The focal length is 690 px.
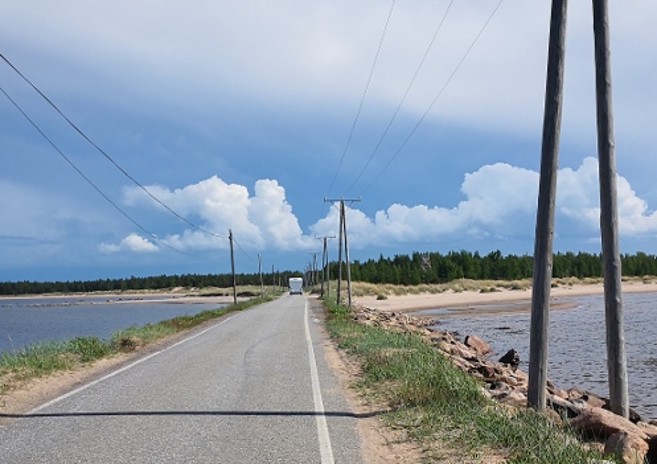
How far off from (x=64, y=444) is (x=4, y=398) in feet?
15.4

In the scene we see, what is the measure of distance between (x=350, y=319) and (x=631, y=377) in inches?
677

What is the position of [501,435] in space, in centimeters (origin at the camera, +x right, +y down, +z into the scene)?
(195, 229, 778)

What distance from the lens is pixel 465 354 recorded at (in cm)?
2176

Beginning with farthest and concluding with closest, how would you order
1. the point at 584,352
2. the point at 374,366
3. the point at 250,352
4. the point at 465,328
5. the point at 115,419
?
the point at 465,328
the point at 584,352
the point at 250,352
the point at 374,366
the point at 115,419

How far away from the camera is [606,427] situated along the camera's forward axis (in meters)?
9.16

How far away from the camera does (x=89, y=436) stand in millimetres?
8575

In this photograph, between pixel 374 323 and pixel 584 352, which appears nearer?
pixel 584 352

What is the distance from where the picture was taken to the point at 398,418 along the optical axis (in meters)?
9.59

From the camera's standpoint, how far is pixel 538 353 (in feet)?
31.2

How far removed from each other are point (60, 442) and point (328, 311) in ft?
125

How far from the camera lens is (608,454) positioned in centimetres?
799

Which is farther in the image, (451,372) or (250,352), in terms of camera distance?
(250,352)

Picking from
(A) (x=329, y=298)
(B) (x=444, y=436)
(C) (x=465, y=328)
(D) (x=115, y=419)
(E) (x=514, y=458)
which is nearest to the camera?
(E) (x=514, y=458)

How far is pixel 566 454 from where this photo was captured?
6735mm

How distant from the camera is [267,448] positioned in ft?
25.5

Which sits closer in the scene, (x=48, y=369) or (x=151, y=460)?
(x=151, y=460)

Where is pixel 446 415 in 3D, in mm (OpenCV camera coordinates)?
(1578, 2460, 9292)

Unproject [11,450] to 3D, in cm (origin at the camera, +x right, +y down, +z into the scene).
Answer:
(-358, 247, 802)

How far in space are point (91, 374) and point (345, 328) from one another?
12.7 metres

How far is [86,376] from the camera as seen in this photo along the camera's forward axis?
1541cm

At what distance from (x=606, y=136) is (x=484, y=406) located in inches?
162

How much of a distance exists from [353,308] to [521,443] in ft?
135
